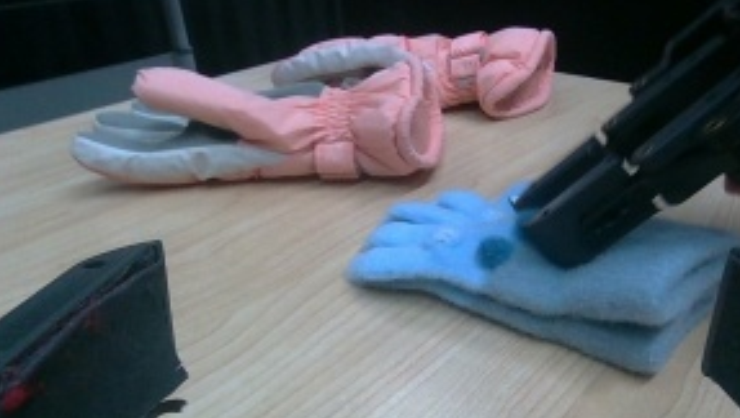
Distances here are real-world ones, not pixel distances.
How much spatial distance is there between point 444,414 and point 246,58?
1.829 metres

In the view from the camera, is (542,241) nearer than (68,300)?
No

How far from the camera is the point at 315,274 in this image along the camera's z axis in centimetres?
23.9

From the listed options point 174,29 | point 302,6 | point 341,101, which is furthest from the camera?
point 302,6

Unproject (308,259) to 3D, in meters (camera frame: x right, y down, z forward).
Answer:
(-0.028, 0.023, 0.251)

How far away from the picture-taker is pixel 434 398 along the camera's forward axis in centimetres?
17.2

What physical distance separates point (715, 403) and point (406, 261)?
11.2 centimetres

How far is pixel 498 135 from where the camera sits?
370 millimetres

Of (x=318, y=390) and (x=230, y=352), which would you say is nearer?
(x=318, y=390)

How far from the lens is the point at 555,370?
17.9 cm

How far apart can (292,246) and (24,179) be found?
0.688 ft

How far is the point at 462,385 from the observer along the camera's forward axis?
6.95 inches

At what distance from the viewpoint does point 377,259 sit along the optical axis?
0.728 ft

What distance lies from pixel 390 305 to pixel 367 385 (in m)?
0.043

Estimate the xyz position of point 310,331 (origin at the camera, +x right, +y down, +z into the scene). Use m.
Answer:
(-0.022, 0.046, 0.206)

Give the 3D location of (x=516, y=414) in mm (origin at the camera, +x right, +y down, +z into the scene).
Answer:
(44, 62, 164)

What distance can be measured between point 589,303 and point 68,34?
171.4 centimetres

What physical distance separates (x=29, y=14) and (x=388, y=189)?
1.558 meters

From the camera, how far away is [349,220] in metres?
0.281

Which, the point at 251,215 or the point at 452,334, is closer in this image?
the point at 452,334

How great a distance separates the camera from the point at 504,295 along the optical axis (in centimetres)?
19.5

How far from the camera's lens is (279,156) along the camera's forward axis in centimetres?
31.0

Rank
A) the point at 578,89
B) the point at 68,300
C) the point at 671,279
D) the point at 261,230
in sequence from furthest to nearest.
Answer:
the point at 578,89 → the point at 261,230 → the point at 671,279 → the point at 68,300
